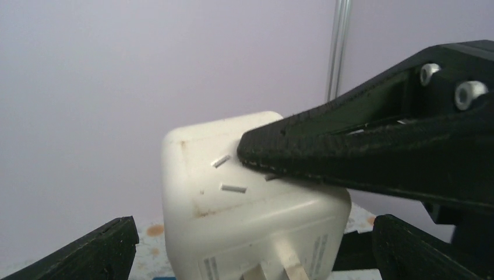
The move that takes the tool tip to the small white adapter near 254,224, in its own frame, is 0.0cm right, 2.2cm up and 2.0cm back.
